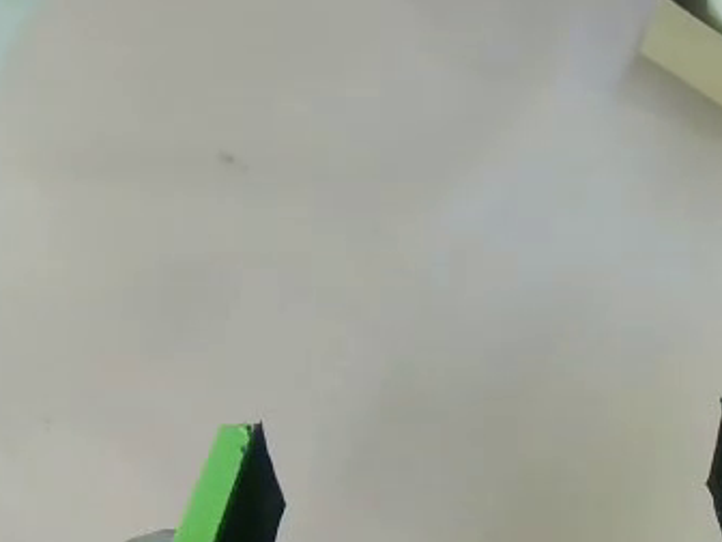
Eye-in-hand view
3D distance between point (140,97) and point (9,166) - 0.102 meters
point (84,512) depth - 0.444 meters
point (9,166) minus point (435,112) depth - 0.061 meters
